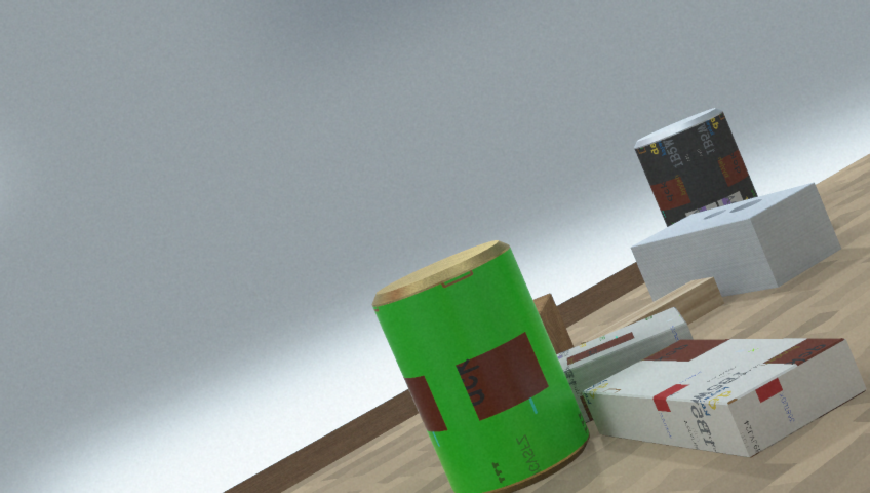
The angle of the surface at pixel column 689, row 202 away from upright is 0 deg.
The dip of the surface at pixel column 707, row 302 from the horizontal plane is 90 deg.
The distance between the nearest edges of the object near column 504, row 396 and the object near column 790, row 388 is 0.004 m.
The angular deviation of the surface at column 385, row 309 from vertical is 0 deg.
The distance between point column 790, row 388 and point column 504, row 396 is 0.136 m.
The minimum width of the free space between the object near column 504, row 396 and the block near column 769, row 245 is 0.213 m.
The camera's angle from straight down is 86 deg.
